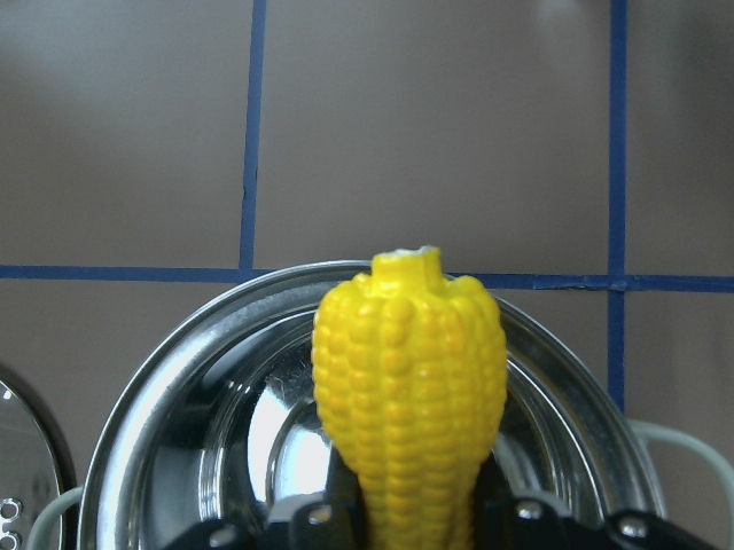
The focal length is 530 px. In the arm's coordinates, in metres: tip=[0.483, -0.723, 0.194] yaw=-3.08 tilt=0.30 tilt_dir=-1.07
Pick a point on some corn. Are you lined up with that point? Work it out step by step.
Corn: at (408, 355)
Where the gripper would land: (409, 468)
Offset right in the picture ≈ 0.004 m
Offset up in the picture ≈ 0.033 m
Picture right, in the arm's axes = (cos(yaw), sin(yaw)) = (cos(-3.08), sin(-3.08)) = (-0.998, -0.062)
Picture up, in the arm's axes = (-sin(yaw), cos(yaw)) = (0.062, -0.998)
Move = offset right * picture right + offset up * picture up = 0.004 * (-0.998, -0.062) + 0.033 * (0.062, -0.998) = (-0.002, -0.033) m
Target = tip + move = (0.483, -0.723) + (-0.002, -0.033) = (0.481, -0.756) m
Length of the move = sqrt((-0.002)^2 + (-0.033)^2) = 0.033 m
Lined up (within 0.02 m)? 0.033 >= 0.02, so no
